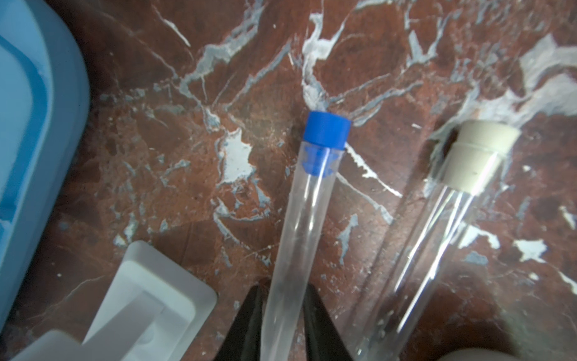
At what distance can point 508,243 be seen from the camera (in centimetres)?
8.7

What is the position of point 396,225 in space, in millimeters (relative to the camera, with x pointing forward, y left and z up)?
(89, -45, -18)

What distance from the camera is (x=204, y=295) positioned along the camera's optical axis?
0.097m

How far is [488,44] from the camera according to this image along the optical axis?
0.075 meters

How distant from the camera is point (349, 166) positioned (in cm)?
8.6

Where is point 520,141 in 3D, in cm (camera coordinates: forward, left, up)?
(8.0, -8.6, 1.3)

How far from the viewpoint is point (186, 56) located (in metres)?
0.083

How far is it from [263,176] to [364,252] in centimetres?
5.3

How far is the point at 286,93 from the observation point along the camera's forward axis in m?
0.083

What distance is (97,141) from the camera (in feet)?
0.304

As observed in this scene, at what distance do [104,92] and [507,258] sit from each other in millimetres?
181

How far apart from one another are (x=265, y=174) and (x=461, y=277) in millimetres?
92

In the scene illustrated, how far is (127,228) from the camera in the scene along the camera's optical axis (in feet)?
0.326

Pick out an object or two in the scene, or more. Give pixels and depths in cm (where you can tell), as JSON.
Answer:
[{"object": "blue-capped tube", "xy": [309, 202]}, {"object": "white-stoppered tube", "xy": [439, 225], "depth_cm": 8.7}]

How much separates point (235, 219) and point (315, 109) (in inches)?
2.22
